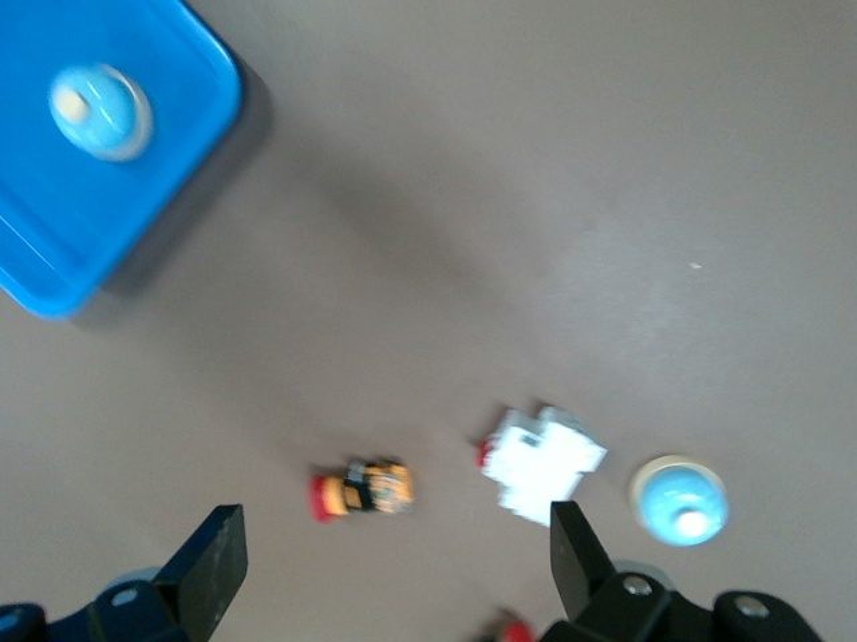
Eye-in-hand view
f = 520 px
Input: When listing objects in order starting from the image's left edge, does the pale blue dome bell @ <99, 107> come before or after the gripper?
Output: before
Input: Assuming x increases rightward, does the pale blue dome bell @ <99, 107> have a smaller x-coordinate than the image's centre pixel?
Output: yes
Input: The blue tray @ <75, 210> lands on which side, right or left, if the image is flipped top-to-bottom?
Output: left
